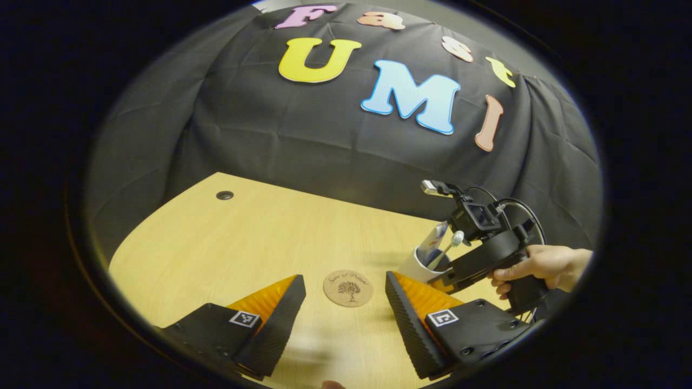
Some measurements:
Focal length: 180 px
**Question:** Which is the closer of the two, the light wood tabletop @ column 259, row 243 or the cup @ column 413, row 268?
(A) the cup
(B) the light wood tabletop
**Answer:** (A)

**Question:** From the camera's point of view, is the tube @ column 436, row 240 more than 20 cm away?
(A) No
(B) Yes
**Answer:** (B)

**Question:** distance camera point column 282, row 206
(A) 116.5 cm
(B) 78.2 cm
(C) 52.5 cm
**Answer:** (C)

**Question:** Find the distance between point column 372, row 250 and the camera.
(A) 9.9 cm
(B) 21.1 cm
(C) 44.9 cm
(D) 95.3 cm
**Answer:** (C)

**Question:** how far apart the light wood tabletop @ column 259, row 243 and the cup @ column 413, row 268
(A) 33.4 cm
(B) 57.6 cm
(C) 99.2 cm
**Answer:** (A)

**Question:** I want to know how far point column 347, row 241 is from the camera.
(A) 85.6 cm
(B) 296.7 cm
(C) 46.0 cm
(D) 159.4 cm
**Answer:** (C)

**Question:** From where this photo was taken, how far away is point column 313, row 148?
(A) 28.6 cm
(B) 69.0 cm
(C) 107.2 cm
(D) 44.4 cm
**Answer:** (B)

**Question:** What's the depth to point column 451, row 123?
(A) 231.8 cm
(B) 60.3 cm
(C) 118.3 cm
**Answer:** (B)

